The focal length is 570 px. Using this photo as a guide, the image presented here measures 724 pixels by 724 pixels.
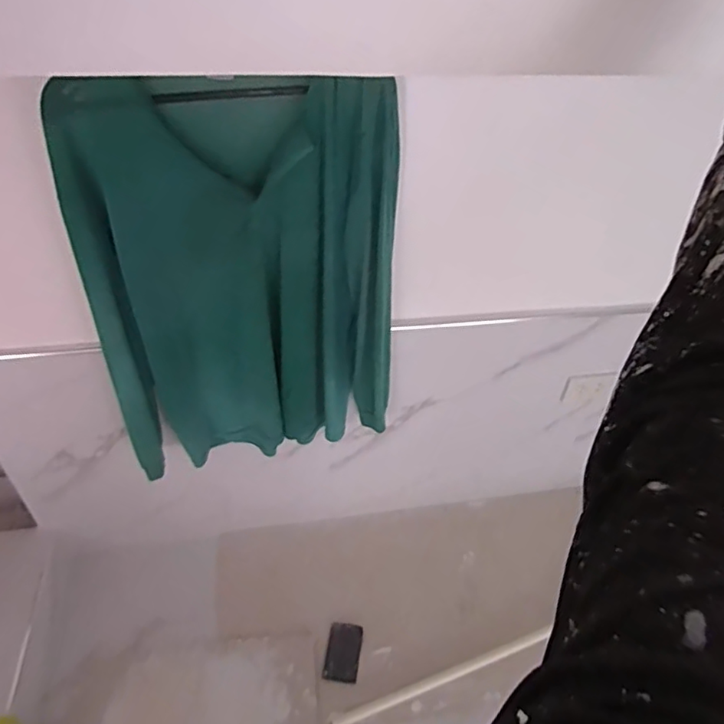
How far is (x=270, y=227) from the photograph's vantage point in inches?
32.70

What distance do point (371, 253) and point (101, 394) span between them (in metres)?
0.589

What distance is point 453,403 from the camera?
4.043 feet

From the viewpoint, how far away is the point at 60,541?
1.297 metres

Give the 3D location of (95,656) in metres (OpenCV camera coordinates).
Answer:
(-0.562, 0.620, 1.193)

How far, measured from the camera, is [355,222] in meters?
0.867

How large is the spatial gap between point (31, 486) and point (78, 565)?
0.258 m

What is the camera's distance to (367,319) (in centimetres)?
97.6

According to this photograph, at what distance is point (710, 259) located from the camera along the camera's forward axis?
274 millimetres

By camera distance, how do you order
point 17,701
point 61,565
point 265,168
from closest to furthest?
point 265,168 < point 17,701 < point 61,565

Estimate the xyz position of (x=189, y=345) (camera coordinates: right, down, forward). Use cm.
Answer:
(-28.8, -2.7, 94.6)

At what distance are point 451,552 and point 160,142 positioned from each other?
1.080m

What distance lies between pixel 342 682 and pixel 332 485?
412 mm

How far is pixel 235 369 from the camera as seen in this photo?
3.306ft

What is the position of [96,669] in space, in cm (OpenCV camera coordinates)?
(-55.3, 64.0, 117.7)

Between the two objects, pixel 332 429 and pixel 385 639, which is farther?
pixel 385 639

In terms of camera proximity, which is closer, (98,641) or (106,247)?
(106,247)

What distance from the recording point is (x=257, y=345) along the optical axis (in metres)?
0.984

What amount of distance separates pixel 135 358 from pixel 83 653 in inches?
28.21

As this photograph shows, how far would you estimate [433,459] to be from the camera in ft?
4.257

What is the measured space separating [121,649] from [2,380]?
24.50 inches

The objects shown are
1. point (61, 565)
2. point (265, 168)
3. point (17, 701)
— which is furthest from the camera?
point (61, 565)
